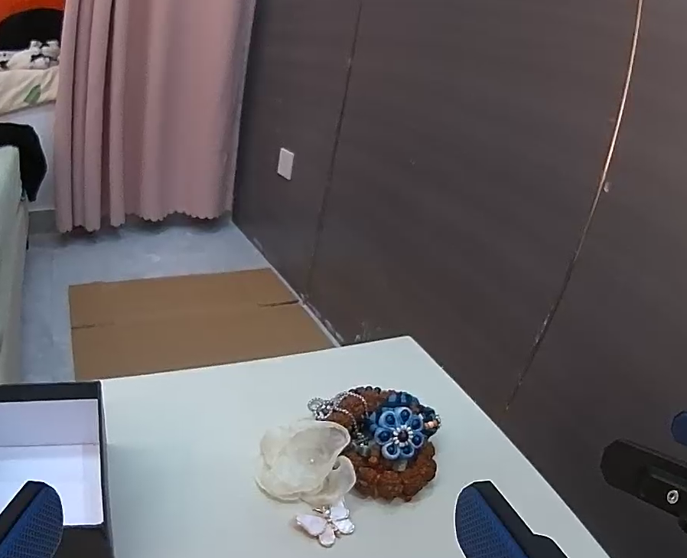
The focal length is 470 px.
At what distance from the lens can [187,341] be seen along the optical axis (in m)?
1.149

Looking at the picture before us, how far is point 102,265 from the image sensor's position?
55.52 inches

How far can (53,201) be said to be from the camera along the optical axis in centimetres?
146.3

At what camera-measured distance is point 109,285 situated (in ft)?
4.291

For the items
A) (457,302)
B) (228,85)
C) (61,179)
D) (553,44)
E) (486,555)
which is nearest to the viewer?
(486,555)

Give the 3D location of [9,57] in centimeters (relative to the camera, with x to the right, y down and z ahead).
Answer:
(-114.3, -87.3, 126.3)

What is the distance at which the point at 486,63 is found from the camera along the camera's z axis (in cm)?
79.7

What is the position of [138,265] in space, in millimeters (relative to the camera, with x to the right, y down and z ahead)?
(-674, -58, 1466)

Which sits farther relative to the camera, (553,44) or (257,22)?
(257,22)

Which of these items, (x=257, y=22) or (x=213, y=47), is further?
(x=257, y=22)

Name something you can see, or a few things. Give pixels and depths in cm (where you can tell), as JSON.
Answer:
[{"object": "small butterfly brooch", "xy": [327, 524], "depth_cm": 27.9}, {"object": "dark panelled wall", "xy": [520, 122], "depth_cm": 75.4}, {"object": "white shell flower", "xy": [301, 458], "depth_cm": 31.5}, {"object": "open black box", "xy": [20, 474]}, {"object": "brown bead bracelet", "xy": [393, 474]}]

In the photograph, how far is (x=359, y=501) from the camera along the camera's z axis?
305 millimetres

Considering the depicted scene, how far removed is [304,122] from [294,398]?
114.6cm

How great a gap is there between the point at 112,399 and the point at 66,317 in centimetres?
96.9

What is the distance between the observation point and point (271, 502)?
288 millimetres

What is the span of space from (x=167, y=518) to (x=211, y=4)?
64.58 inches

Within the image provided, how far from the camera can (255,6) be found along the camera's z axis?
158.3 cm

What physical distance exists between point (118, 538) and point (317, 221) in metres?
1.174
